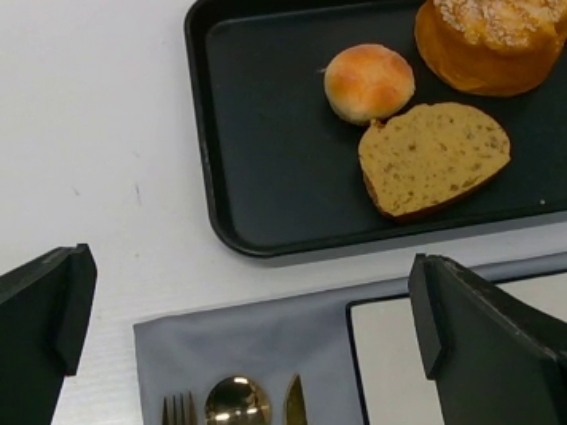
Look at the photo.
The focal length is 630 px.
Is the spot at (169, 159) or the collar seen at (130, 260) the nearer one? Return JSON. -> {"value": null}
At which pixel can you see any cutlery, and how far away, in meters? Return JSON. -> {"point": [238, 421], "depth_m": 0.382}
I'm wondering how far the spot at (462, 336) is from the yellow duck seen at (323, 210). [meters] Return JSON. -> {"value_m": null}
